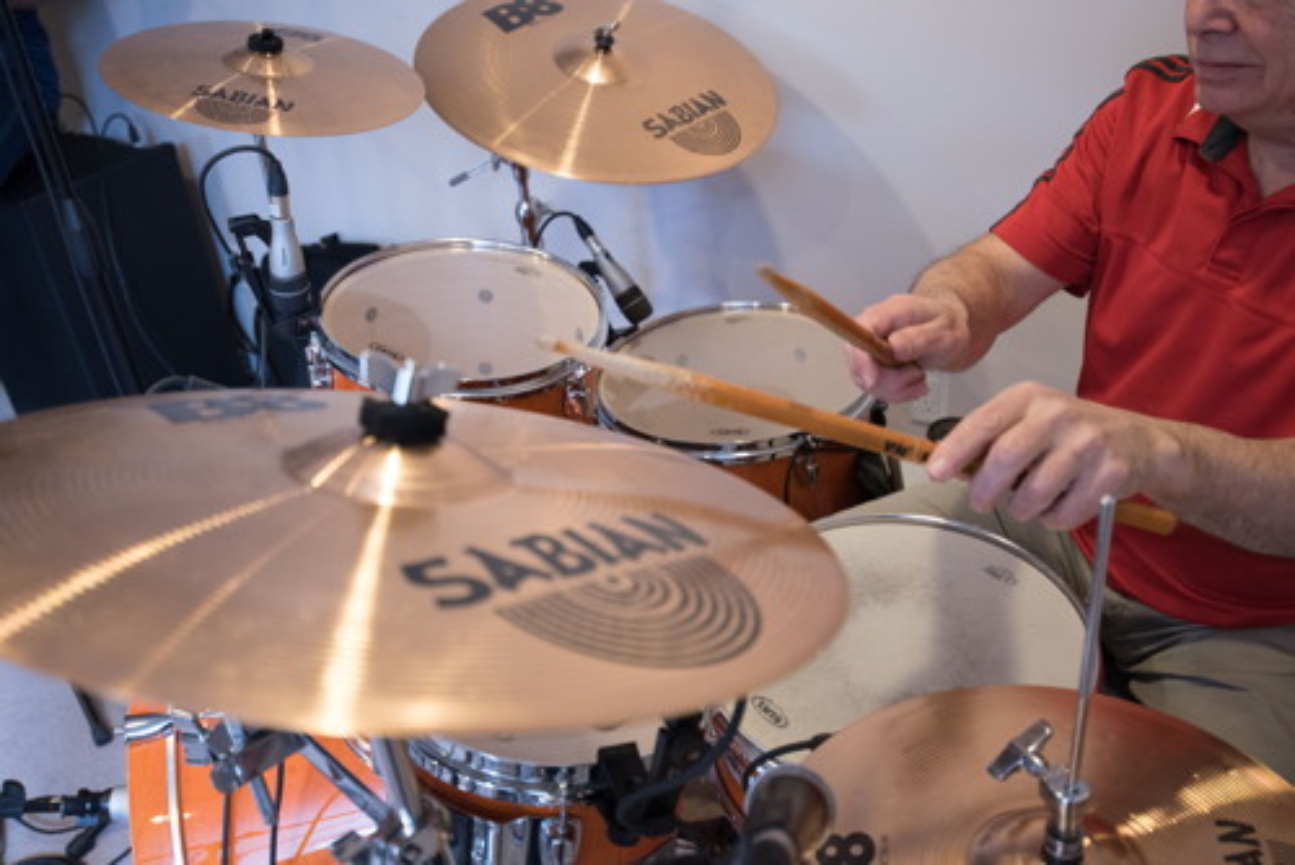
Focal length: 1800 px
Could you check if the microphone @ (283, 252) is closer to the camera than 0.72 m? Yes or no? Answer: no
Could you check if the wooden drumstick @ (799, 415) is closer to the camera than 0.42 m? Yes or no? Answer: no
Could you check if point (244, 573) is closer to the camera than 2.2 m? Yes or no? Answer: yes
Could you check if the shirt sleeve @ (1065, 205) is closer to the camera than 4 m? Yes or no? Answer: yes
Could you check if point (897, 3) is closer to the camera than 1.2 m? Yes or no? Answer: no
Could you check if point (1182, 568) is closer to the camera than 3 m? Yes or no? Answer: yes
